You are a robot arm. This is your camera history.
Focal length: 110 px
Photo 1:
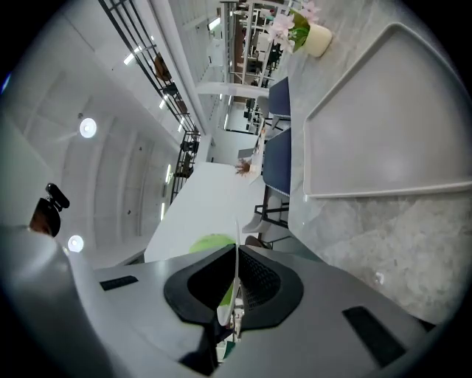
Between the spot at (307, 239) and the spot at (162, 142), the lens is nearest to the spot at (307, 239).
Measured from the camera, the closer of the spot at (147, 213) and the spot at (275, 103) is the spot at (275, 103).
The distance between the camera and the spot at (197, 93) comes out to two hundred thirty-two centimetres.
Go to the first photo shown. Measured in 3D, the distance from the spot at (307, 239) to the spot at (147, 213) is six hundred eight centimetres.
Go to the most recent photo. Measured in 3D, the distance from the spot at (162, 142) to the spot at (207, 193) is four hundred centimetres.
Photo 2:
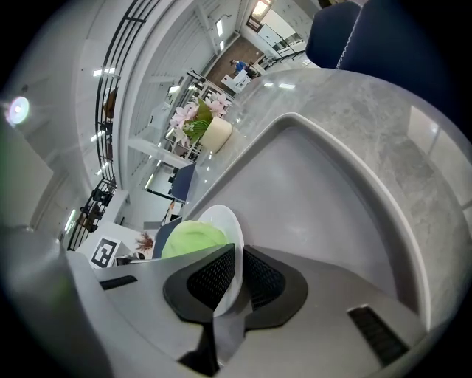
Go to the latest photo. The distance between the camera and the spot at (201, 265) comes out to seven centimetres.
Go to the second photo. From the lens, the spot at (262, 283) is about seven centimetres away.
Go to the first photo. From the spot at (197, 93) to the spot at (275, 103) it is three hundred centimetres.
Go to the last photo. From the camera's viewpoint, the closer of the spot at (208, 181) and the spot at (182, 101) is the spot at (208, 181).
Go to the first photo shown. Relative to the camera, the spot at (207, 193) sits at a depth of two hundred seventy-seven centimetres.
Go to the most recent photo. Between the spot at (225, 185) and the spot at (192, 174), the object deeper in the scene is the spot at (192, 174).
